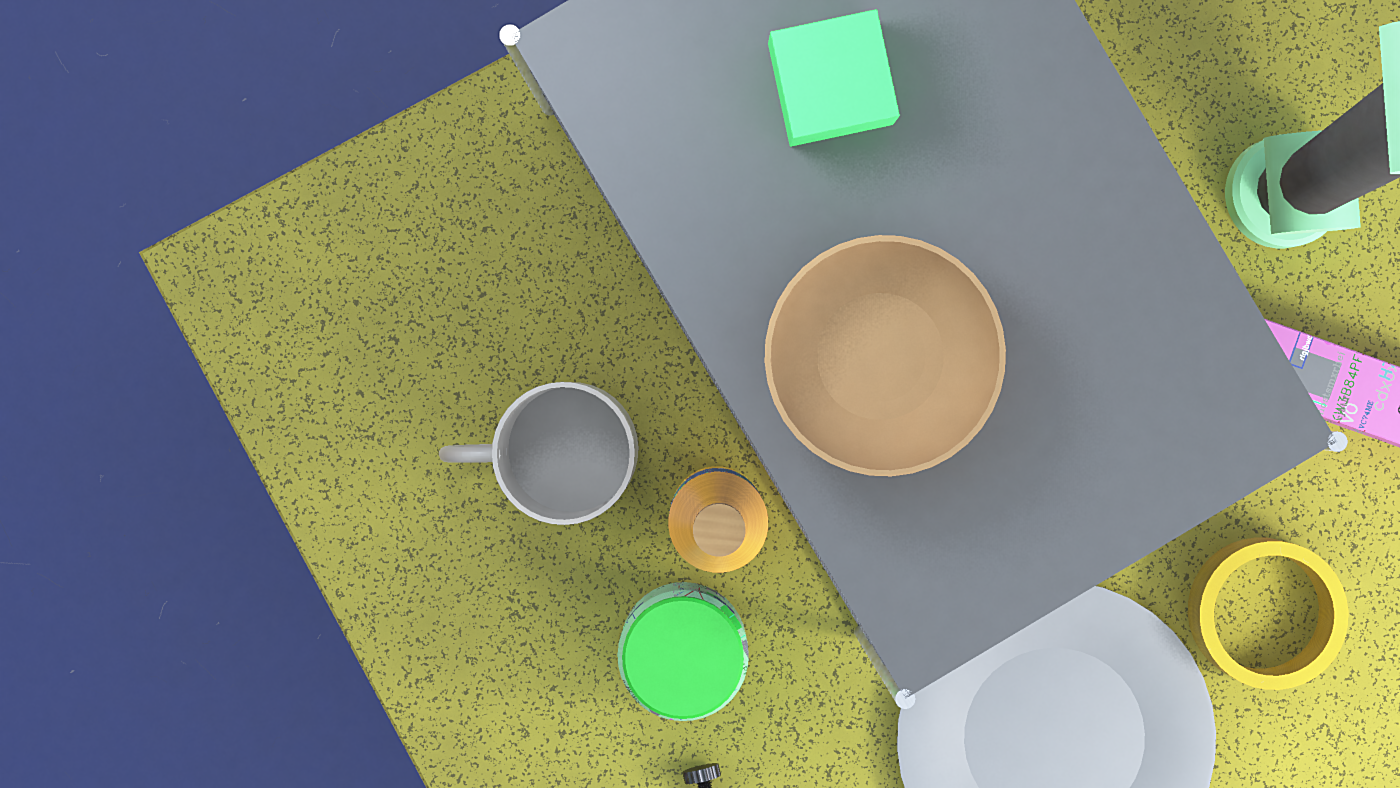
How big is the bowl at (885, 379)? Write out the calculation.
Physical size: about 11.9 cm
Endpoints: (885, 235), (885, 475)
Apparent size = 475 - 235 = 240 px
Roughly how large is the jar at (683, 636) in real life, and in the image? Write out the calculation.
Physical size: about 8.5 cm
Endpoints: (683, 582), (683, 720)
Apparent size = 720 - 582 = 138 px
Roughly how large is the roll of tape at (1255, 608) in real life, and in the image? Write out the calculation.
Physical size: about 10.0 cm
Endpoints: (1193, 583), (1342, 643)
Apparent size = sqrt((1342 - 1193)^2 + (643 - 583)^2) = 161 px
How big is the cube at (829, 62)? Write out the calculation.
Physical size: about 5.7 cm
Endpoints: (821, 21), (845, 134)
Apparent size = sqrt((845 - 821)^2 + (134 - 21)^2) = 116 px
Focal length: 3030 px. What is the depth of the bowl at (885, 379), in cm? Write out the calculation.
Distance = focal length * physical size / apparent size = 3030 * 11.9 / 240 = 150.2 cm
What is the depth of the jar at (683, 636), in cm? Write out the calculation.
Distance = focal length * physical size / apparent size = 3030 * 8.5 / 138 = 186.6 cm
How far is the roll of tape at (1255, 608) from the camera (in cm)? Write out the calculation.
Distance = focal length * physical size / apparent size = 3030 * 10.0 / 161 = 188.2 cm
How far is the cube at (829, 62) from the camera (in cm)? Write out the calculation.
Distance = focal length * physical size / apparent size = 3030 * 5.7 / 116 = 148.9 cm
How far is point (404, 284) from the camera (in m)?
1.96
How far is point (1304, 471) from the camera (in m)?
1.96
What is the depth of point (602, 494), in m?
1.95
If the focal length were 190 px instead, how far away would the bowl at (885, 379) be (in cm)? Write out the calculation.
Distance = focal length * physical size / apparent size = 190 * 11.9 / 240 = 9.4 cm
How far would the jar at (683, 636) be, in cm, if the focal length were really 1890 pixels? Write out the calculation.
Distance = focal length * physical size / apparent size = 1890 * 8.5 / 138 = 116.4 cm
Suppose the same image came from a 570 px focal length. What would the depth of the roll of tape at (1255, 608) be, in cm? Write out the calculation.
Distance = focal length * physical size / apparent size = 570 * 10.0 / 161 = 35.4 cm
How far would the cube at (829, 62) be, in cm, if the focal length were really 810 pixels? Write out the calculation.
Distance = focal length * physical size / apparent size = 810 * 5.7 / 116 = 39.8 cm
